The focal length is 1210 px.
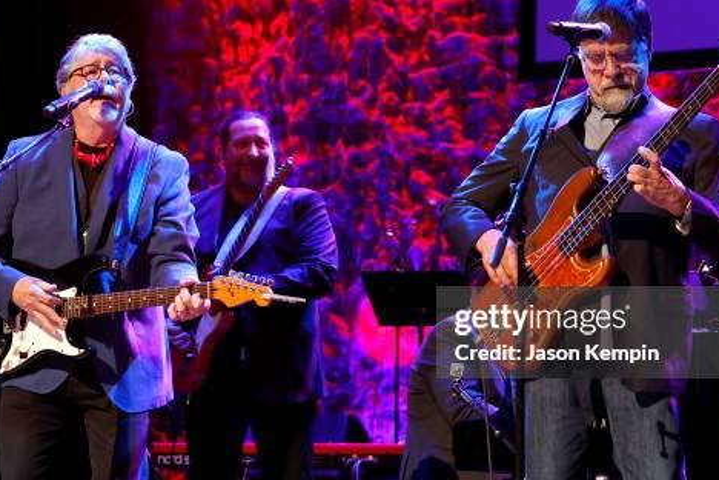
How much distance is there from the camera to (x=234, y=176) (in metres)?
5.92

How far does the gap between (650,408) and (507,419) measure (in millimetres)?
1830

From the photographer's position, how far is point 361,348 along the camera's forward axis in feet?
26.9

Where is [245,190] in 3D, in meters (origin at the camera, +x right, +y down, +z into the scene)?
(-0.56, -0.24, 5.90)

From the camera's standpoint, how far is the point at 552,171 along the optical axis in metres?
3.93

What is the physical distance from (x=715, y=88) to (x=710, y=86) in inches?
0.6

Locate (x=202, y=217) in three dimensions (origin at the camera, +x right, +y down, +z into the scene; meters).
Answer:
(-0.77, -0.11, 5.93)

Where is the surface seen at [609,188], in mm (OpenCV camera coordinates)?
(756, -156, 3681)

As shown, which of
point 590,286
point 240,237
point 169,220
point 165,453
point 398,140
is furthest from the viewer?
point 398,140

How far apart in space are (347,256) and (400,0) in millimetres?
1798

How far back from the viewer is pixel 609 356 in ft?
11.9

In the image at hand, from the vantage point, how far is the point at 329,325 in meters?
8.31

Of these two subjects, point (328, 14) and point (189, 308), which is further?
point (328, 14)

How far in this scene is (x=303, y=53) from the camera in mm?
8571

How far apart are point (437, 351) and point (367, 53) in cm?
306

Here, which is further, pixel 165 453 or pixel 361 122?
pixel 361 122

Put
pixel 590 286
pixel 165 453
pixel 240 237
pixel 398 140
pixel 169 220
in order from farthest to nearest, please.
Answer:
pixel 398 140
pixel 165 453
pixel 240 237
pixel 169 220
pixel 590 286

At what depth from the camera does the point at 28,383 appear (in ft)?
13.5

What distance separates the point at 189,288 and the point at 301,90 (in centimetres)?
457

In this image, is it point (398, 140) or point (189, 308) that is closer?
point (189, 308)

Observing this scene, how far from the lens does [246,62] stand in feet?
28.8

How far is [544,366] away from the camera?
146 inches

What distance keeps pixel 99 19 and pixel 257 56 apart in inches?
45.5
